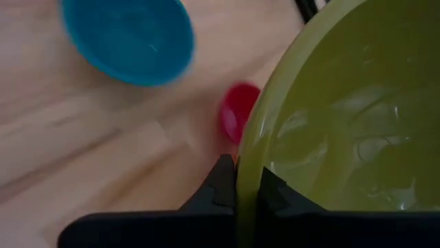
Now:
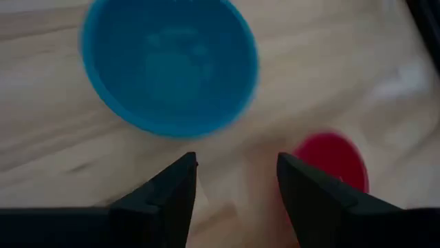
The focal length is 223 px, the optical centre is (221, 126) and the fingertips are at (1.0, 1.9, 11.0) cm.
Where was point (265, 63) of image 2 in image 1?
[199, 33]
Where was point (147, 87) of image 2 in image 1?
[112, 52]
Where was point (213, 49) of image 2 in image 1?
[159, 23]
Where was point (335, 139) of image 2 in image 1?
[246, 87]
